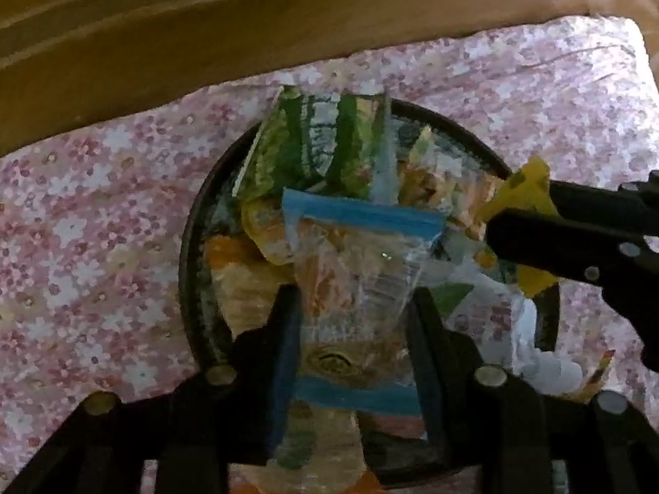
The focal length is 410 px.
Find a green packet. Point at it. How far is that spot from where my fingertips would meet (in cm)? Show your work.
Where the fingertips would meet: pixel (350, 298), depth ≈ 13.1 cm
Green packet: pixel (315, 142), depth ≈ 14.3 cm
Forward = object depth − fingertip depth = 14.3 − 13.1 = 1.2 cm
Right of the fingertips ≈ -1.2 cm
Down from the fingertips ≈ -5.2 cm
Straight-line distance = √(forward² + right² + down²) = √(1.2² + (-1.2)² + (-5.2)²) = 5.5 cm
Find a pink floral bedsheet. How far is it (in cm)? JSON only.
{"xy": [22, 289], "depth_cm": 11.9}
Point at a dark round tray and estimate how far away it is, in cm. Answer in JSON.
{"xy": [396, 461], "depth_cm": 13.4}
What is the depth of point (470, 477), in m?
0.144
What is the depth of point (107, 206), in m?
0.143
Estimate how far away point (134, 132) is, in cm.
14.7
